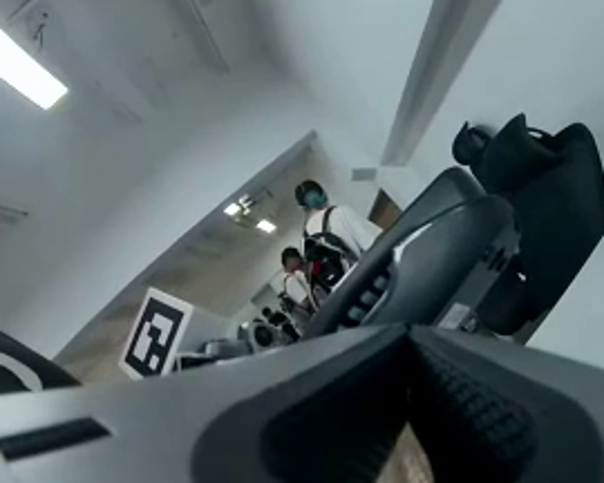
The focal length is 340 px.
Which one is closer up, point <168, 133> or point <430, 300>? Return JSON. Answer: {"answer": "point <430, 300>"}
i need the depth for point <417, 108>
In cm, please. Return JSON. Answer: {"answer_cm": 160}
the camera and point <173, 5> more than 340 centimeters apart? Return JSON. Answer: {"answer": false}
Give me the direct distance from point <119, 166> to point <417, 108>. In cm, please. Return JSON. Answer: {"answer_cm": 243}
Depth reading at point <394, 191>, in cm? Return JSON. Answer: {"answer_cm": 273}
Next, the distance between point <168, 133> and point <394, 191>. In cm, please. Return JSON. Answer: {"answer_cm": 193}
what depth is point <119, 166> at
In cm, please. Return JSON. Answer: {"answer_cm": 282}
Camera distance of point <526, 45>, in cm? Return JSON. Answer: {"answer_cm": 74}
